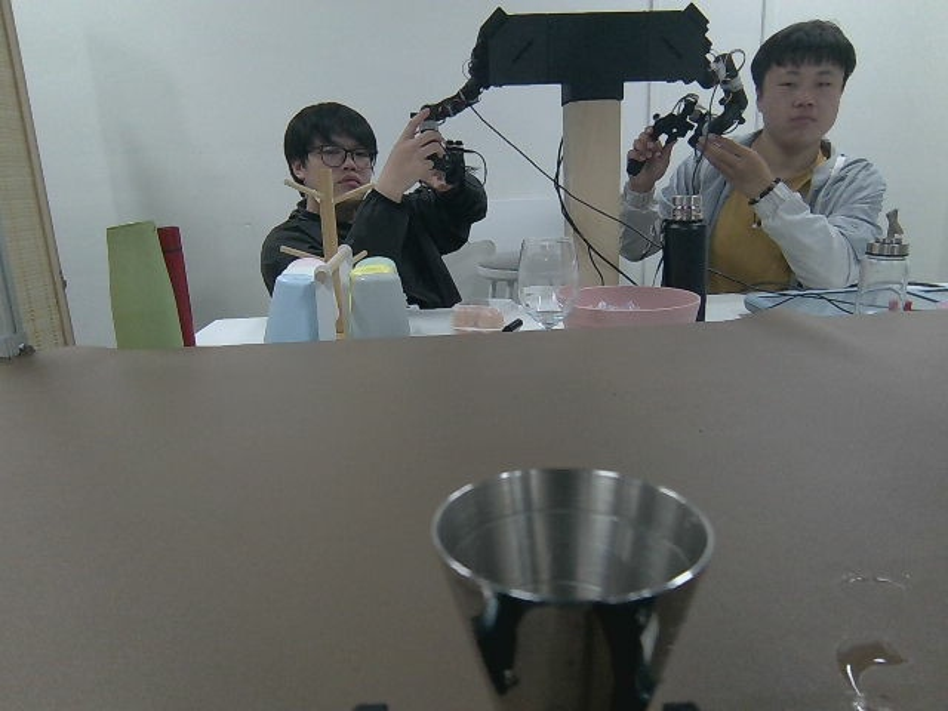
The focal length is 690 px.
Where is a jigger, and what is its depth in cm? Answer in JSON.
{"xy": [573, 563], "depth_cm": 14.1}
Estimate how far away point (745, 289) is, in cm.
162.8
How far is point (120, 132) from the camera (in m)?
2.389
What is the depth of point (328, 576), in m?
0.313
